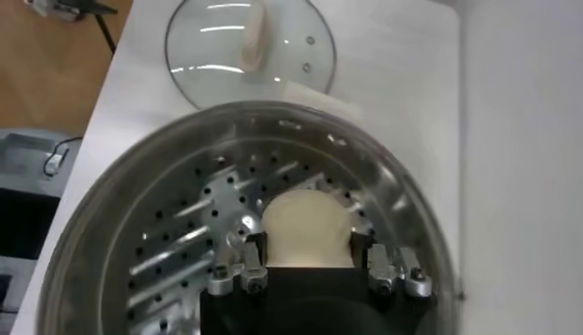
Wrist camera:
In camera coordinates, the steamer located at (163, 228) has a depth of 28 centimeters.
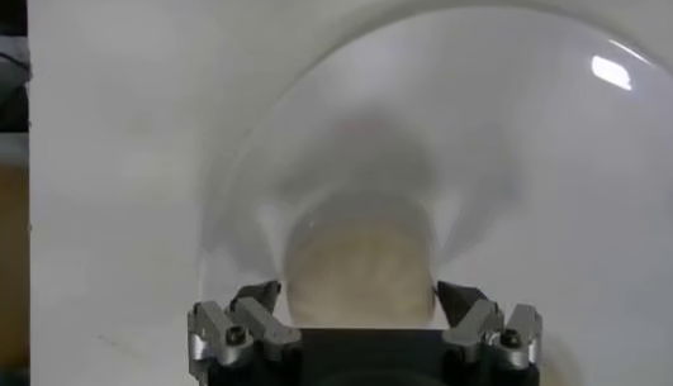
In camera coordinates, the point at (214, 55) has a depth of 25 centimeters.
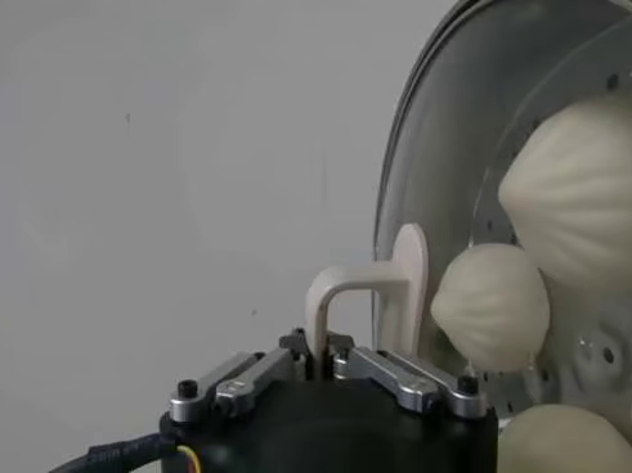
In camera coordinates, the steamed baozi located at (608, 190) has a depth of 15 centimeters.
